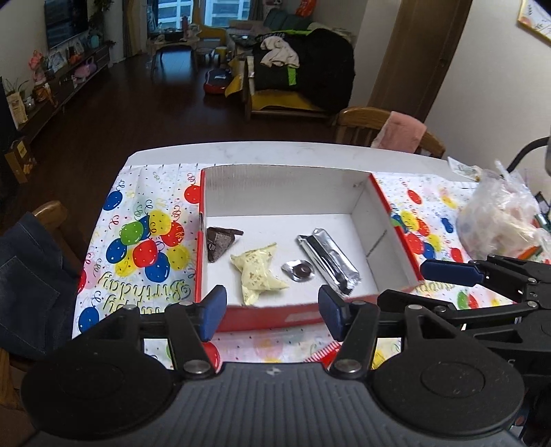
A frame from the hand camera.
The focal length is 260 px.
[request] Estimate the camera's range to the surface at [222, 254]. Use a full sentence.
[reply] From where the picture was taken, the surface at [222, 254] is about 0.404 m away.
[request] Find the distance between the surface at [351, 103] and the camera. Use a full sentence.
[reply] From where the picture was taken, the surface at [351, 103] is about 2.150 m away.
[request] What is the distance between the camera and the surface at [259, 116]? Use a full sentence.
[reply] The distance between the lens and the surface at [259, 116] is 2.121 m.
[request] the camera and the surface at [393, 102] less than 5.4 m apart?
[reply] Yes.
[request] Which is nearer in depth, the surface at [290, 349] or the surface at [362, 363]? Use a full sentence.
[reply] The nearer to the camera, of the surface at [290, 349] and the surface at [362, 363], is the surface at [362, 363].
[request] Is the gap between the camera and the surface at [232, 358] smaller than 0.4 m?
[reply] Yes.
